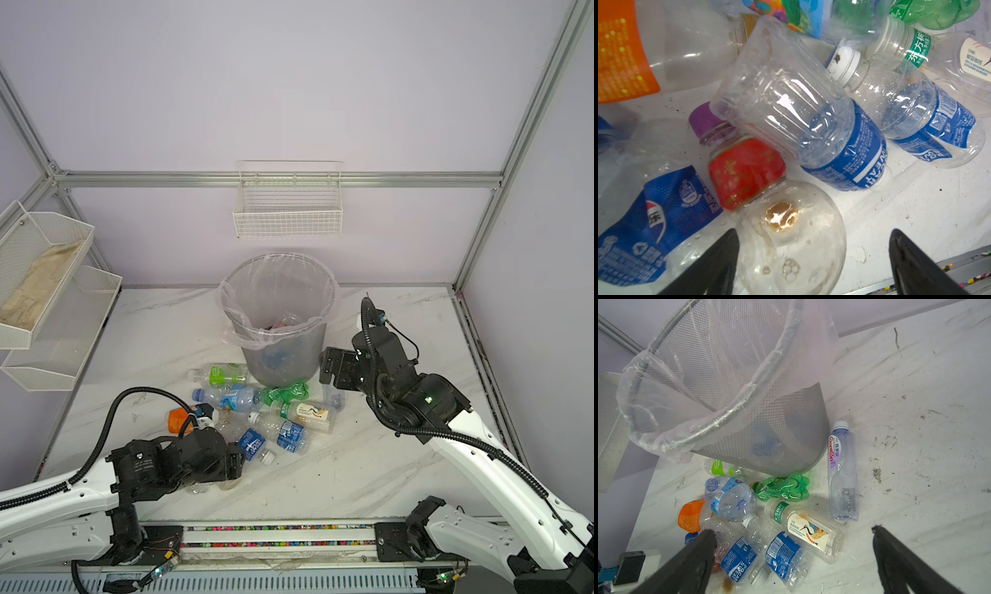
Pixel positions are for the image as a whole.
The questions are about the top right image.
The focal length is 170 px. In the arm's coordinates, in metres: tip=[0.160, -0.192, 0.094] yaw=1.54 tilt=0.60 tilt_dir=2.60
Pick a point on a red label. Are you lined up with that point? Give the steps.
Red label: pixel (747, 173)
Going straight down, the gripper lands at: (788, 200)
Offset right in the picture ~ -0.035 m
Offset up in the picture ~ 0.033 m
Picture right, in the arm's axes = (cos(yaw), sin(yaw)) = (cos(1.54), sin(1.54)) = (0.031, 1.000)
Picture up, in the arm's axes = (-sin(yaw), cos(yaw)) = (-1.000, 0.031)
Move = offset right * picture right + offset up * picture up = -0.035 * (0.031, 1.000) + 0.033 * (-1.000, 0.031) = (-0.034, -0.034) m
Target = tip + move = (0.160, -0.192) + (-0.034, -0.034) = (0.126, -0.226) m
Distance to move = sqrt((-0.034)**2 + (-0.034)**2) = 0.048 m
Lined up (within 0.02 m)? 0.048 >= 0.02, so no
